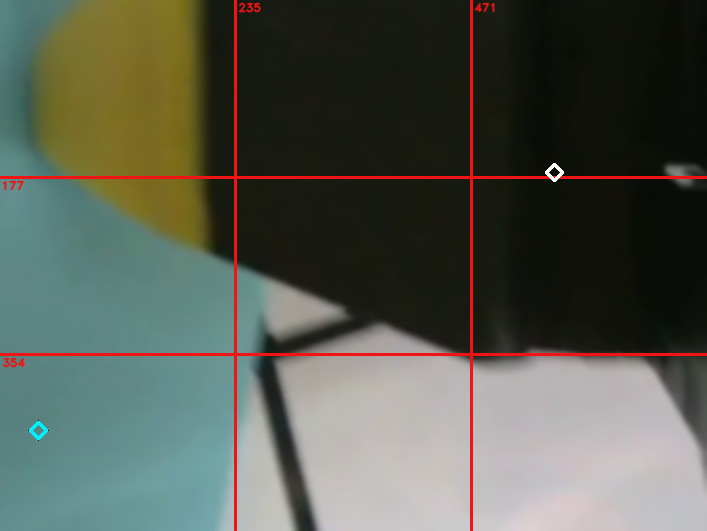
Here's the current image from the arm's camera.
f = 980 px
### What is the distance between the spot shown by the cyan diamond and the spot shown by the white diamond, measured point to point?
Straight line: 7.5 centimetres.

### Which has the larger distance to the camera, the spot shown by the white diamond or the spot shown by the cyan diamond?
The spot shown by the cyan diamond is more distant.

